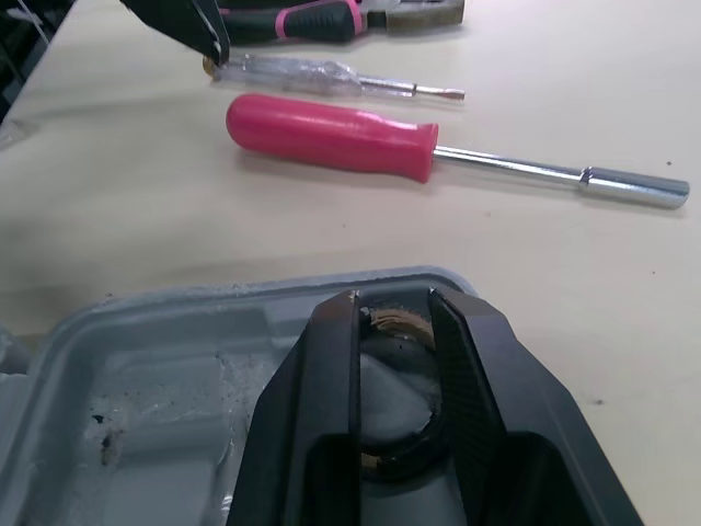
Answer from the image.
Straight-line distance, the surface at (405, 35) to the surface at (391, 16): 0.6 in.
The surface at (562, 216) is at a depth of 6.4 in.
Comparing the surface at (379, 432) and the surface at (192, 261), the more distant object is the surface at (192, 261).
